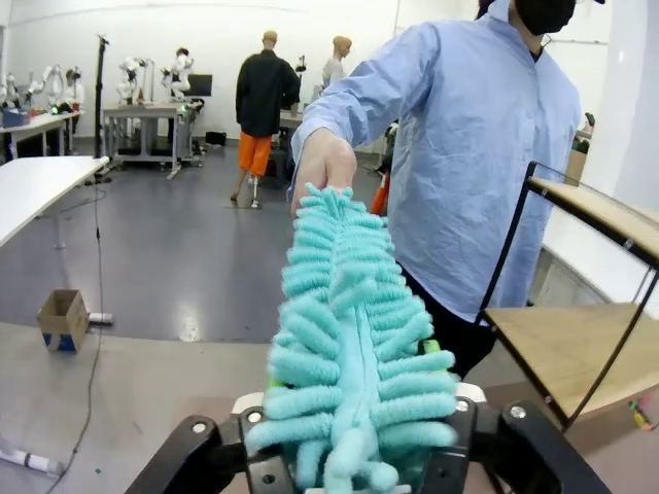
1. How far does the camera sit from the spot at pixel 605,149 (metres)? Just the number.
1.55
2. Of the spot at pixel 34,226 and the spot at pixel 595,411, which lies nearer to the camera?
spot at pixel 595,411
3. I need to know which of the spot at pixel 272,232 and the spot at pixel 186,263 is farther from the camera.
spot at pixel 272,232
4. Say which is nearer to the lens: the spot at pixel 105,32 or the spot at pixel 596,466.
spot at pixel 596,466
5. Distance from the spot at pixel 105,32 to the spot at pixel 186,263 (metres)? Just the number.
4.49
6. dist the spot at pixel 272,232 to the spot at pixel 605,149 (metres)? Just the number.
2.51
